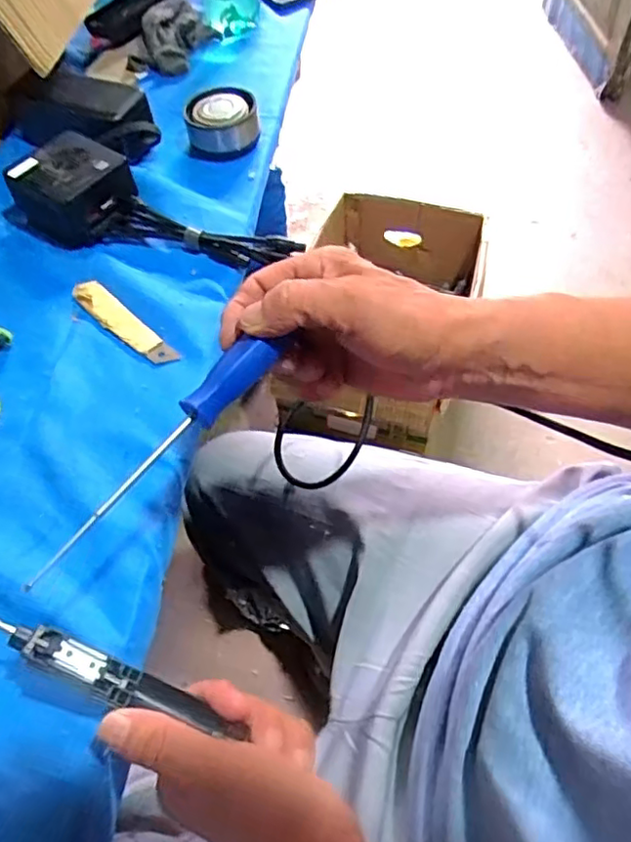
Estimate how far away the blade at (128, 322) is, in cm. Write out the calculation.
Edge pixels: (78, 283), (168, 363)
True size ≈ 9.1 cm
Apparent size = √((168 - 78)² + (363 - 283)²) = 120 px
Focal length ≈ 620 px
Depth = focal length · true size / apparent size = 620 · 9.1 / 120 = 47.0 cm
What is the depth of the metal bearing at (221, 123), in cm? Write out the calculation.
Edge pixels: (184, 123), (259, 123)
True size ≈ 7.0 cm
Apparent size = 259 - 184 = 75 px
Depth = focal length · true size / apparent size = 620 · 7.0 / 75 = 57.9 cm
